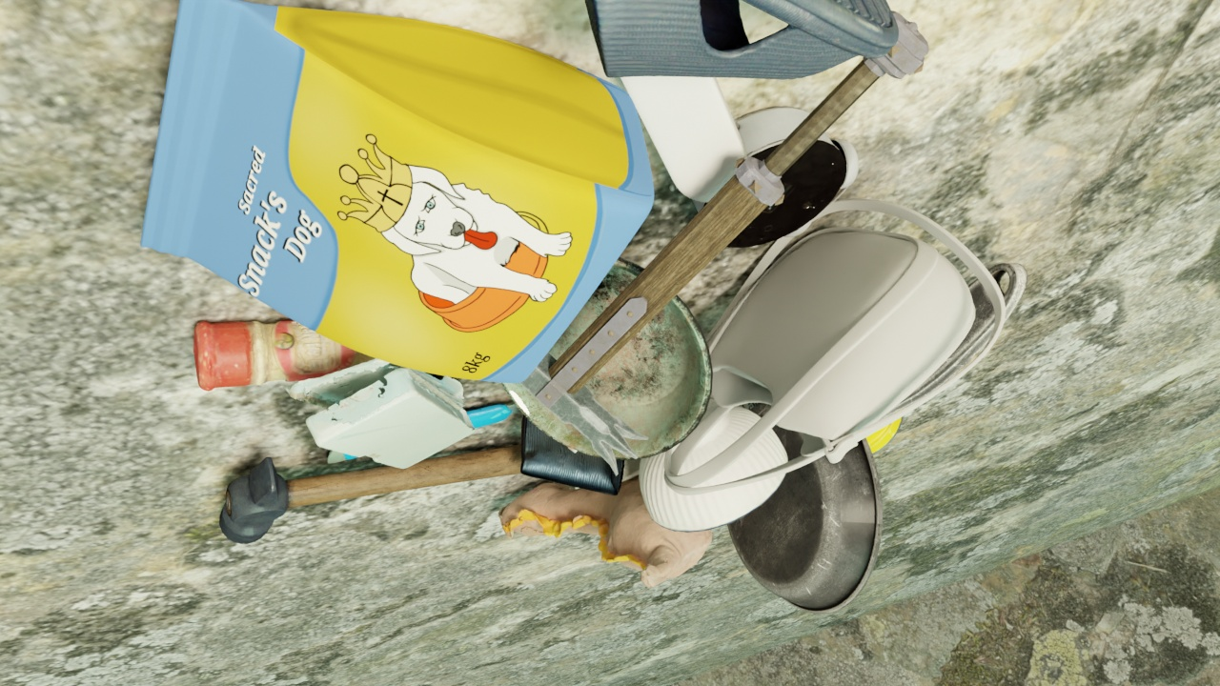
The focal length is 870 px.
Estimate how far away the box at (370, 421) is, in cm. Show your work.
Edge pixels: (288, 392), (463, 392)
Actual size across the view ≈ 11.8 cm
Size in the image = 463 - 288 = 175 px
Depth = focal length × actual size / size in the image = 870 × 11.8 / 175 = 58.7 cm
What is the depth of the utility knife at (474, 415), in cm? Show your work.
Edge pixels: (327, 455), (512, 409)
Actual size across the view ≈ 15.5 cm
Size in the image = √((512 - 327)² + (455 - 409)²) = 191 px
Depth = focal length × actual size / size in the image = 870 × 15.5 / 191 = 70.6 cm
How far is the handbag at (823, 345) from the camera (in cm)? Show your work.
Edge pixels: (686, 491), (1006, 264)
Actual size across the view ≈ 25.8 cm
Size in the image = √((1006 - 686)² + (491 - 264)²) = 392 px
Depth = focal length × actual size / size in the image = 870 × 25.8 / 392 = 57.3 cm
